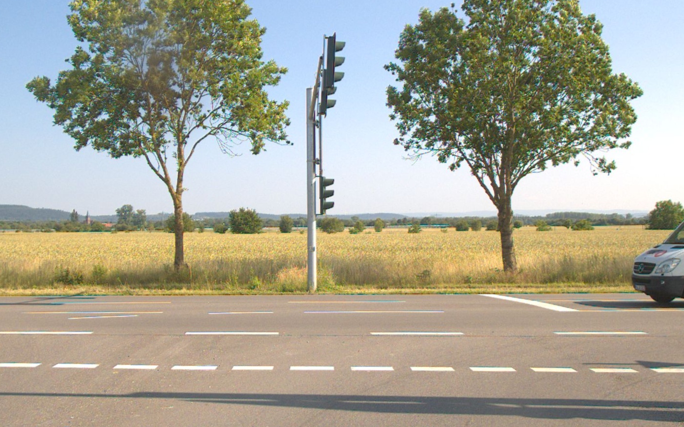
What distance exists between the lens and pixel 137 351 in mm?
10434

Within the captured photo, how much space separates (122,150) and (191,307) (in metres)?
20.3

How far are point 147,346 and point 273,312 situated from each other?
5715 millimetres

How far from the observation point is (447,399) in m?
7.47

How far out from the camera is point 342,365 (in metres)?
9.37

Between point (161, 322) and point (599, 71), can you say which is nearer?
point (161, 322)

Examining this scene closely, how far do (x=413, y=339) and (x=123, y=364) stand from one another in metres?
4.55

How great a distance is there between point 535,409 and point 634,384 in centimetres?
182

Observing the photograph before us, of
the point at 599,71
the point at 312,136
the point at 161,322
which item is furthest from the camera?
the point at 599,71

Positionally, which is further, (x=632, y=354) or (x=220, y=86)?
(x=220, y=86)

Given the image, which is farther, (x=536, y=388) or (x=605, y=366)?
(x=605, y=366)

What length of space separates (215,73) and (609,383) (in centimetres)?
3049

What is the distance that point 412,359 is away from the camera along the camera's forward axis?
10.0 m

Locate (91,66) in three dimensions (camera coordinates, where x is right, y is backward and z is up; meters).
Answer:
(-9.87, -30.89, 5.52)

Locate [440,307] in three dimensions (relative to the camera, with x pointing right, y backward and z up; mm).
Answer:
(2191, -17822, -2016)

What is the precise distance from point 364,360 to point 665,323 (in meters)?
7.22

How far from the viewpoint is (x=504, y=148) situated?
3416 cm

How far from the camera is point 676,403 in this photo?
7.38m

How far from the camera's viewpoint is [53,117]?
30758 mm

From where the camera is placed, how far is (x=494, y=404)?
23.6ft

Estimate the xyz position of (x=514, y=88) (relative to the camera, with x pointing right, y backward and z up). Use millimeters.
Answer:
(6884, -32128, 4750)

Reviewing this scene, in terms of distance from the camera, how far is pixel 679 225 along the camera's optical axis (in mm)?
20187

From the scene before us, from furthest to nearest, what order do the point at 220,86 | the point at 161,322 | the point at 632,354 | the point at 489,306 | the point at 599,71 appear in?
the point at 220,86 → the point at 599,71 → the point at 489,306 → the point at 161,322 → the point at 632,354
